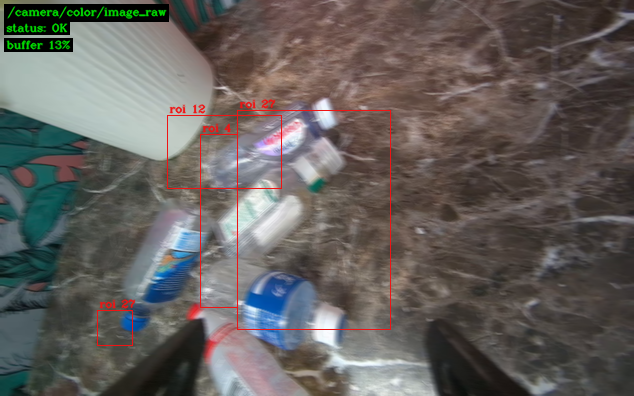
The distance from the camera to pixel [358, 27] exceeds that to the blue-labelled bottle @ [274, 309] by 11cm.
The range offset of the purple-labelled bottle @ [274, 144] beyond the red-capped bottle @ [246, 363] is 5cm.
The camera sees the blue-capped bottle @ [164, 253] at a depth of 29cm.
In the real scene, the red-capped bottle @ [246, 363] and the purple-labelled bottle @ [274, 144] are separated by 22cm, point to point.
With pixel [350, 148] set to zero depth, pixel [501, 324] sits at -9cm.
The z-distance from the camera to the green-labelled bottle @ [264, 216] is 24cm.
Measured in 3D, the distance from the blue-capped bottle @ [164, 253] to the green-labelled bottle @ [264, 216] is 16cm.
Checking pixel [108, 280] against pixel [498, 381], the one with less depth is pixel [498, 381].
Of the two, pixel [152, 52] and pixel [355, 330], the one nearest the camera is pixel [355, 330].
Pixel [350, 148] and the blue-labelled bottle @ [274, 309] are 19cm apart.
